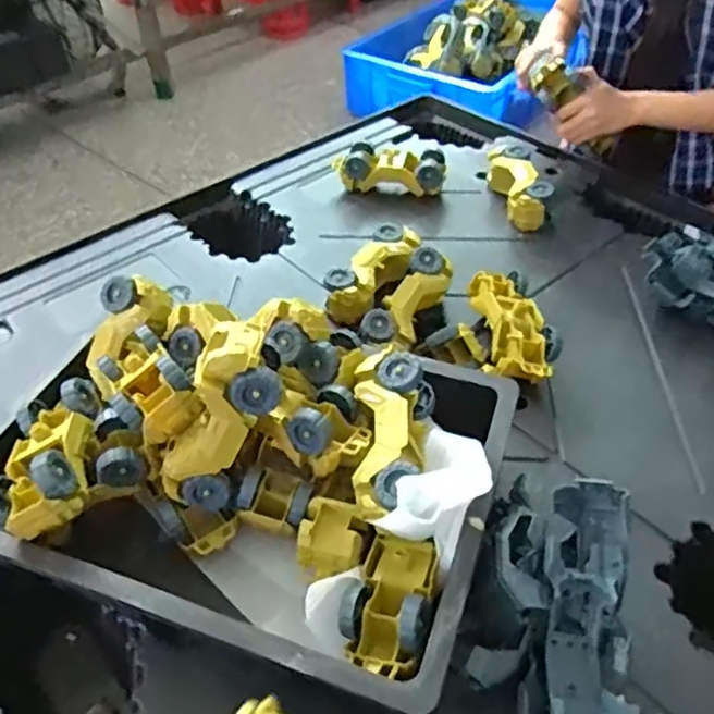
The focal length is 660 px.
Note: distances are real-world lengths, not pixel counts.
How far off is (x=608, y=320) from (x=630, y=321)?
2.5cm

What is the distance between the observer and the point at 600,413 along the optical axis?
0.722 metres

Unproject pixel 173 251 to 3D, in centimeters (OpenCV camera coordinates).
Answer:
(-24.8, -14.2, 89.3)

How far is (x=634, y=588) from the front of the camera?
1.869 feet

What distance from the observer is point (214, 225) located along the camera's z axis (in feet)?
3.302

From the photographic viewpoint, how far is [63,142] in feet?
4.480

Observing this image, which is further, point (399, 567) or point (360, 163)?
point (360, 163)

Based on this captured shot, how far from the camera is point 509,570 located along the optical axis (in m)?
0.507

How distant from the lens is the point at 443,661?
0.439 metres

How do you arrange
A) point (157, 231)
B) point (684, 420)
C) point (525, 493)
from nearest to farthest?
point (525, 493), point (684, 420), point (157, 231)

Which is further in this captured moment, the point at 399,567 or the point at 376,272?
the point at 376,272

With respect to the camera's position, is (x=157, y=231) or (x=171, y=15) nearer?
(x=157, y=231)

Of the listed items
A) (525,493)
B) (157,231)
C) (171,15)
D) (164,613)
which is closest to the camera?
(164,613)

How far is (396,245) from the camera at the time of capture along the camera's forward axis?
2.673 ft

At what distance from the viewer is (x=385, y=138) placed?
110.5cm

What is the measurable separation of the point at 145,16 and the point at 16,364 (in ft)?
3.419

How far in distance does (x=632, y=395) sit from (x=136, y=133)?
3.729 ft

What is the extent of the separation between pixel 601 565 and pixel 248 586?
285mm

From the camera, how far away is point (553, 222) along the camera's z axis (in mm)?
941

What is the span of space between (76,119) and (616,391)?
1.255 metres

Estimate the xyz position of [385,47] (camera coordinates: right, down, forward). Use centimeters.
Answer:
(6.2, -67.0, 143.0)

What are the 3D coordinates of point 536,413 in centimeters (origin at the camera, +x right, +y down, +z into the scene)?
(18.9, 5.9, 69.9)

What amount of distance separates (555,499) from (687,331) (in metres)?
0.387
